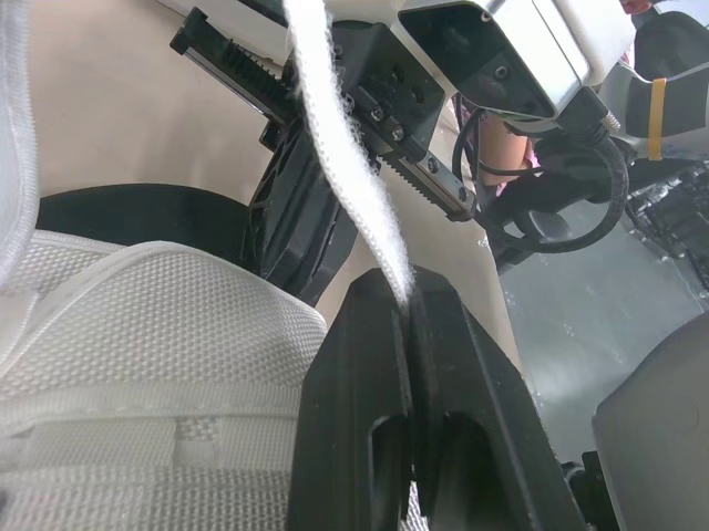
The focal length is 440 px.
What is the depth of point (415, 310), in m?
0.071
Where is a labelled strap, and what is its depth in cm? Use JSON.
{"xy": [660, 83], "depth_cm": 28.0}
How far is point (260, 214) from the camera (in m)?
0.132
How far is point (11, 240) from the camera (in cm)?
9.5
